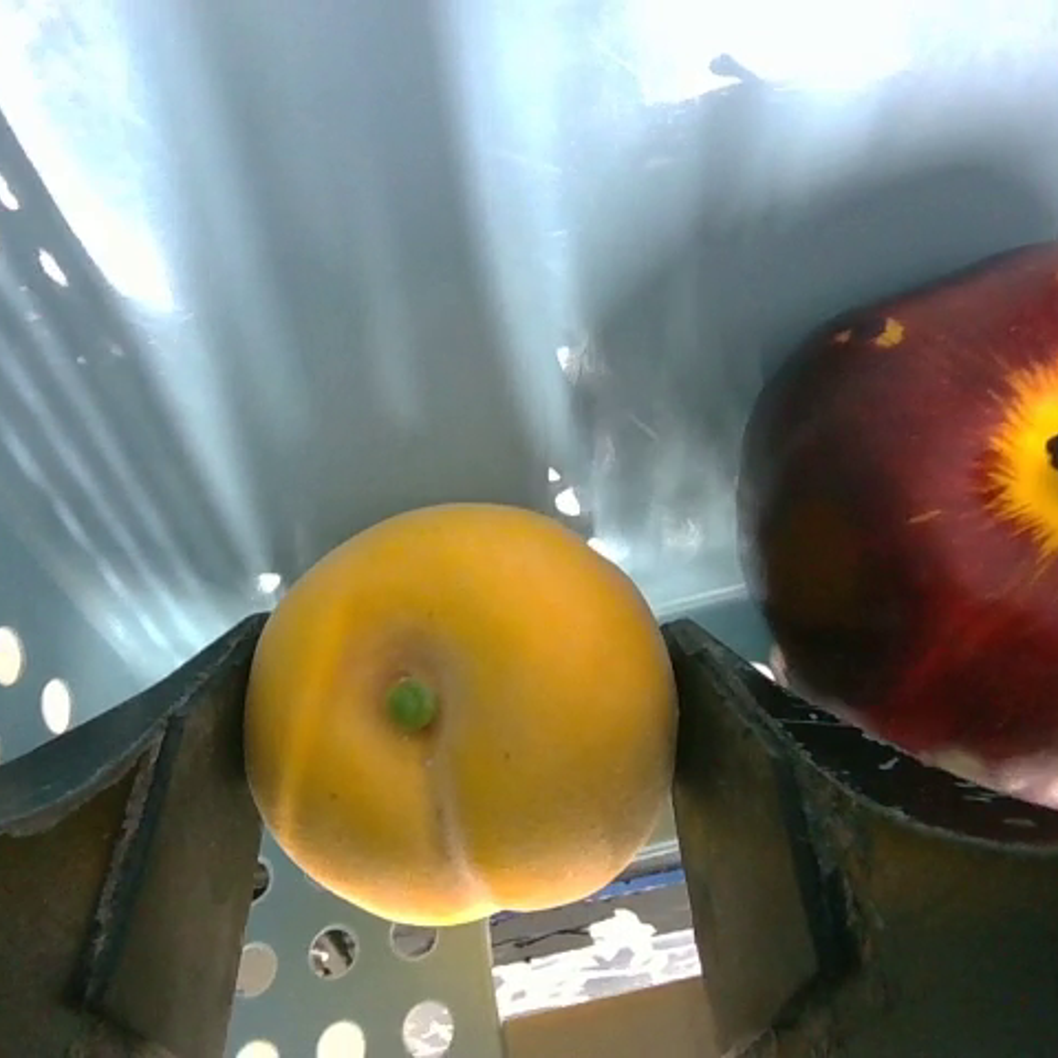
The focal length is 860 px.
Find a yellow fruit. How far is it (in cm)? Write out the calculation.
Position in the image: (463, 695)
Edges: (248, 749), (672, 675)
Size in pixels = √((672 - 248)² + (749 - 675)²) = 430 px
Real size ≈ 5.9 cm
Depth = focal length × real size / size in pixels = 860 × 5.9 / 430 = 11.8 cm
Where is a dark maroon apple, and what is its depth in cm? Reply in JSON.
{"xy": [948, 497], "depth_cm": 9.6}
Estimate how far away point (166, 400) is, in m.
0.12
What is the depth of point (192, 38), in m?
0.09
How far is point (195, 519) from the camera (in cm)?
14.3
